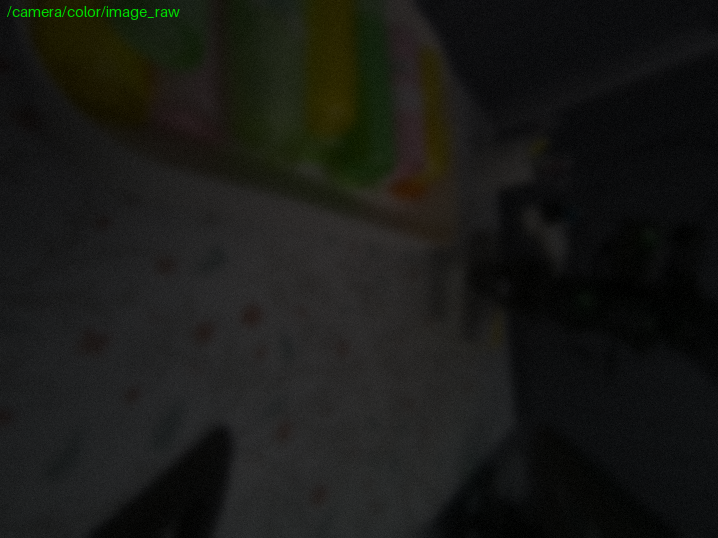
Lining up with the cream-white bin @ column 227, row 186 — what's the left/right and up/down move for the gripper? left by 7.9 centimetres; up by 5.3 centimetres
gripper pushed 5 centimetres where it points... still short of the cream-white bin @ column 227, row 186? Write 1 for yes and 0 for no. 1
